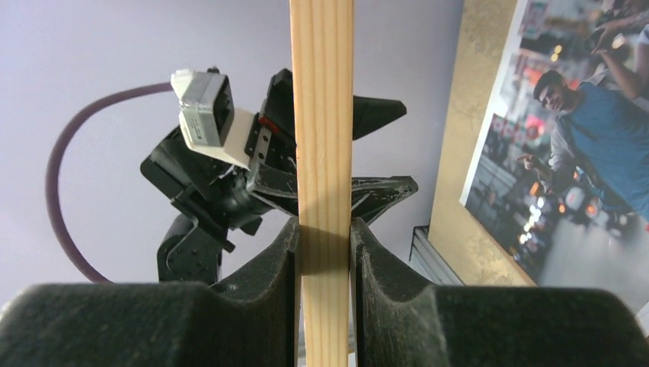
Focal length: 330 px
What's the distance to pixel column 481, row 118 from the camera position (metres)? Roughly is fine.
Roughly 0.51 metres.
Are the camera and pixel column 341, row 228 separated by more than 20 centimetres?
Nope
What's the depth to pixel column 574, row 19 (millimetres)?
I'd say 340 millimetres.
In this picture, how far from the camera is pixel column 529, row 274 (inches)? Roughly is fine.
Close to 17 inches.
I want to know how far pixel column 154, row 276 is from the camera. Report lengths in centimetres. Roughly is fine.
I'd estimate 68 centimetres.
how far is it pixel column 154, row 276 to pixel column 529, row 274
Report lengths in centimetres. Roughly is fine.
Approximately 67 centimetres.
